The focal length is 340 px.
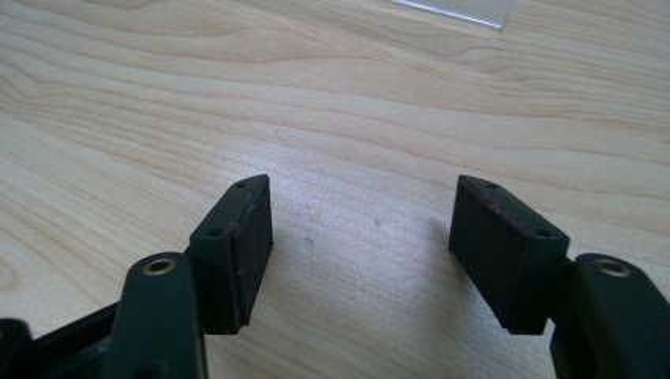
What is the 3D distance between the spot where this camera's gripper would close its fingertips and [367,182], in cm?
2.0

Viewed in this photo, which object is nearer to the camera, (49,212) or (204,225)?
(204,225)

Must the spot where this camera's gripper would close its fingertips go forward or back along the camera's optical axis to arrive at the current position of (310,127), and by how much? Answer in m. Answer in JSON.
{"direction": "forward", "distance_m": 0.029}

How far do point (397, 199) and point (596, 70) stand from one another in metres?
0.119

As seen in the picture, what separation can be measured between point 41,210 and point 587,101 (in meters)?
0.222

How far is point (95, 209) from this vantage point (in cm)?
12.3

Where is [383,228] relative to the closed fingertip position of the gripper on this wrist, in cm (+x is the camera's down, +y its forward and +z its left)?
(0.7, 0.8, -0.8)

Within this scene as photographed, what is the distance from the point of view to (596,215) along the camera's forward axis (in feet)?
0.404

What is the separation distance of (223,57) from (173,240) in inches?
3.59

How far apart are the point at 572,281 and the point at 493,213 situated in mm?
20

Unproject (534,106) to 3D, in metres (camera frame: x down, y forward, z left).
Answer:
(-0.036, 0.148, -0.087)

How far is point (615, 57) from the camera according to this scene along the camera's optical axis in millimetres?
162

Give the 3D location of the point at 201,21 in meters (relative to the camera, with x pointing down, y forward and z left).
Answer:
(-0.086, 0.174, 0.068)

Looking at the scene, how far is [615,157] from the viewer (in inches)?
5.32

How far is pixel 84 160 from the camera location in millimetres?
133

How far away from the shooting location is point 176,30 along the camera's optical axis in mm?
171

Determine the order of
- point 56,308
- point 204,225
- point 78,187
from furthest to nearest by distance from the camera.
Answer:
point 78,187 → point 56,308 → point 204,225

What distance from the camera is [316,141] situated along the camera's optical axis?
138 millimetres

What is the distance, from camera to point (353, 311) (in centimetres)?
10.7

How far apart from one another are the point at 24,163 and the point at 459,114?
0.175 m

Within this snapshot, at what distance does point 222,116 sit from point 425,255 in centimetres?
9.8

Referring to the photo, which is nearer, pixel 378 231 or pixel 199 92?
pixel 378 231

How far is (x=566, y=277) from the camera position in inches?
2.69

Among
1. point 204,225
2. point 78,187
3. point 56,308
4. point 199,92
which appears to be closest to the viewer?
point 204,225

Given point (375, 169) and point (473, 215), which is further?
point (375, 169)

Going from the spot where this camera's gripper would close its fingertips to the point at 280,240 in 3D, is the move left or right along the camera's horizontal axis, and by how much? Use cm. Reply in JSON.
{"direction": "left", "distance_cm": 2.7}

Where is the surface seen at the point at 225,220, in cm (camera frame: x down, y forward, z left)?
(0.7, 7.3, 2.3)
